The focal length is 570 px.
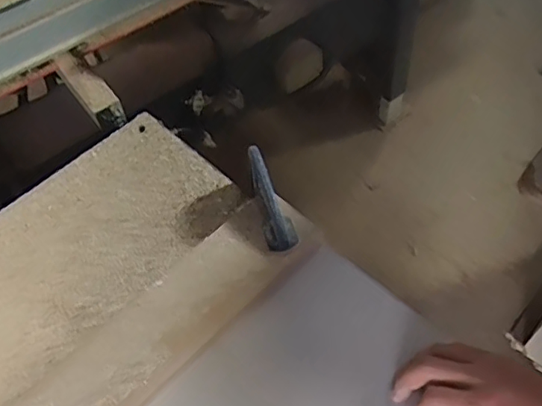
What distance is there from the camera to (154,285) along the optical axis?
61.6cm

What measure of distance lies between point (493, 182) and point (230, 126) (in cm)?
83.7

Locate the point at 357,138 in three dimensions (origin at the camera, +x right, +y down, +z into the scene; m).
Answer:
(0.283, -0.212, 1.874)

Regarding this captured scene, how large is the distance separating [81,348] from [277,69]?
1.01m

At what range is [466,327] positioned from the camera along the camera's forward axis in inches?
58.91

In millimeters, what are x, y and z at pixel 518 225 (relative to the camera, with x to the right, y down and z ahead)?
(697, 64, 1608)

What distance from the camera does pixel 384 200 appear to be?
5.706 ft

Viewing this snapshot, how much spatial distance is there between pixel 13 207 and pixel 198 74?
0.61 metres

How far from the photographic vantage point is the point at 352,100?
1.92 metres

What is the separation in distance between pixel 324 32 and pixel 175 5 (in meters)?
0.85

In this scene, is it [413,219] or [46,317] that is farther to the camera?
[413,219]

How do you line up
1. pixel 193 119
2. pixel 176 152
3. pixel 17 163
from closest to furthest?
pixel 176 152 < pixel 17 163 < pixel 193 119

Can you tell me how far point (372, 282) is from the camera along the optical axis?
2.033ft

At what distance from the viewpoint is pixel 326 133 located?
197.8cm

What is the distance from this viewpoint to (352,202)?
5.630 ft

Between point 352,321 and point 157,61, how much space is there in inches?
30.60

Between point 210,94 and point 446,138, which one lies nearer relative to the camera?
point 210,94

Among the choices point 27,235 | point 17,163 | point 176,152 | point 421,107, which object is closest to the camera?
point 27,235

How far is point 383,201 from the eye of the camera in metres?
1.74

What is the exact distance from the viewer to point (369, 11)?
5.124 feet

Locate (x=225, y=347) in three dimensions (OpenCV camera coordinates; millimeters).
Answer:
(-46, 144, 570)

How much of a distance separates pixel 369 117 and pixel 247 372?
4.946 feet

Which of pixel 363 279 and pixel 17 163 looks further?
pixel 17 163
